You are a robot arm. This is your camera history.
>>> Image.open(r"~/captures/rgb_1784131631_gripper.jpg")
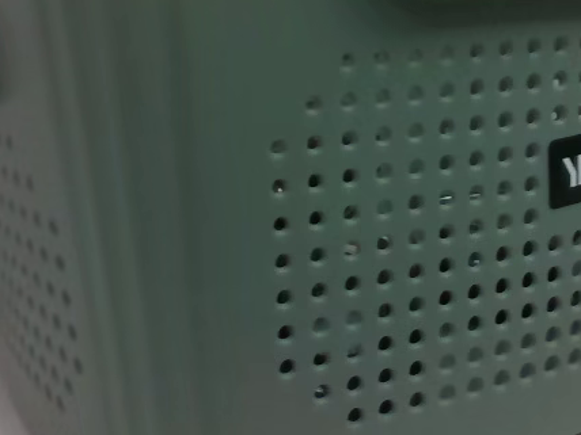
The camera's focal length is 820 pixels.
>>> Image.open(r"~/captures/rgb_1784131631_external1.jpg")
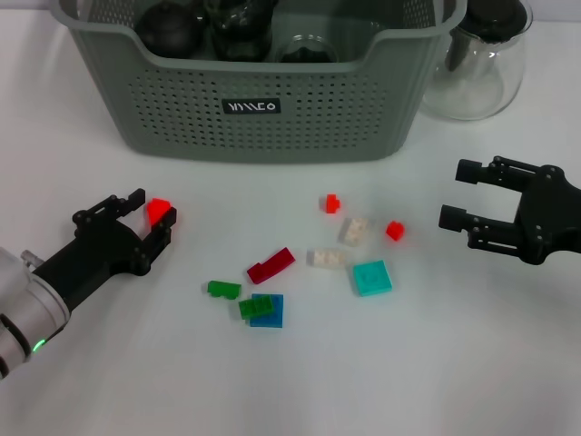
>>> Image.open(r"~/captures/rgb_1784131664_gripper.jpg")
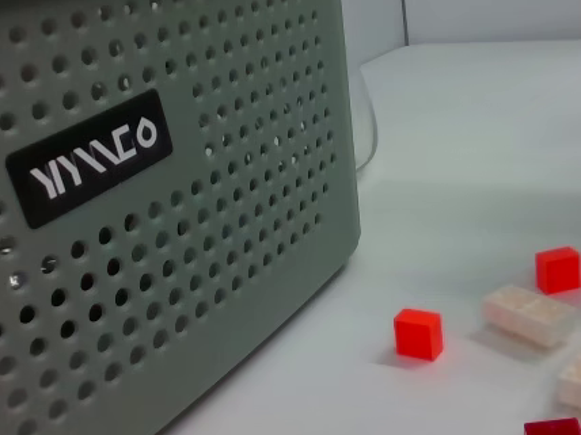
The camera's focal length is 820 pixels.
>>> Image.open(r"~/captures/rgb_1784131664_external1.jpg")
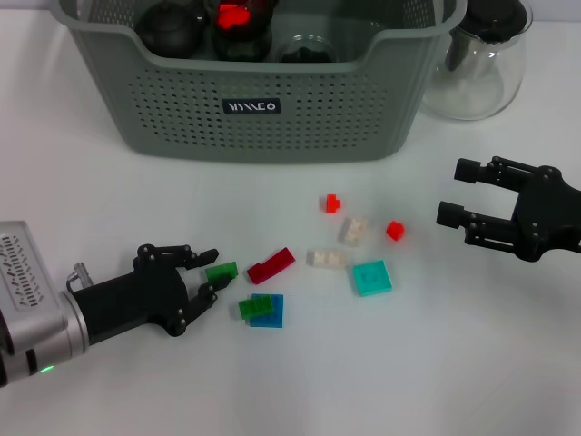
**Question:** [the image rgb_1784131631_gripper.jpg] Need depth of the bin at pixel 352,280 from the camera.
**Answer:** About 22.8 cm

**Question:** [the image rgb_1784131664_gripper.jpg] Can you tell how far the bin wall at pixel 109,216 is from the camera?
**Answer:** About 24.7 cm

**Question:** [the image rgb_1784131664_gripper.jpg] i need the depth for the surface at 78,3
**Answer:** About 23.2 cm

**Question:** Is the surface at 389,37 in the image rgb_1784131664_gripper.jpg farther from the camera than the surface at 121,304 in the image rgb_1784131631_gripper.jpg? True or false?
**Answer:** True

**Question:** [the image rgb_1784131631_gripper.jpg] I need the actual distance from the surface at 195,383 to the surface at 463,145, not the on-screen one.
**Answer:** About 9.8 cm

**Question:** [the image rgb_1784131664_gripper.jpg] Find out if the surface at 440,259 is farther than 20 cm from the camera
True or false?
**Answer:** True

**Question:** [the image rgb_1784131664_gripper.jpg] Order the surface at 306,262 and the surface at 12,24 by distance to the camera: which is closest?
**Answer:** The surface at 12,24

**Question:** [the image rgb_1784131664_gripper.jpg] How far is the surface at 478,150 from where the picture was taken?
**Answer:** About 52.6 cm

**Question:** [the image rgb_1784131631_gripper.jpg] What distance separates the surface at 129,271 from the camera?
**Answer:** About 20.9 cm

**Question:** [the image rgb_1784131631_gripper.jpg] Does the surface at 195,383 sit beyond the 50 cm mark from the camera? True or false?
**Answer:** False

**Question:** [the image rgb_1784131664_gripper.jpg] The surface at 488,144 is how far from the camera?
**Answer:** About 53.5 cm

